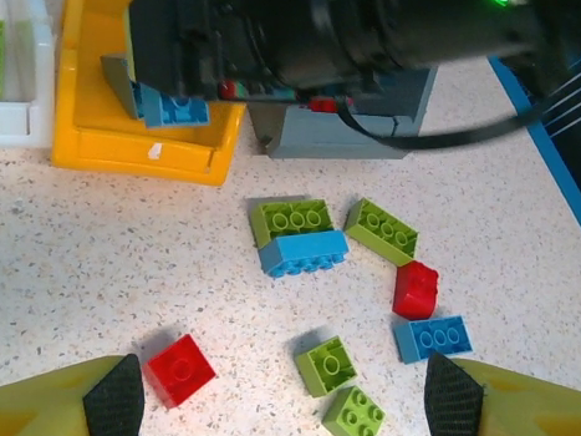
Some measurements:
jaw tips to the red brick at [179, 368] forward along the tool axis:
148 millimeters
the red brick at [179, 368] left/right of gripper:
left
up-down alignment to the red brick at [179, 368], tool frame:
down: 149 millimeters
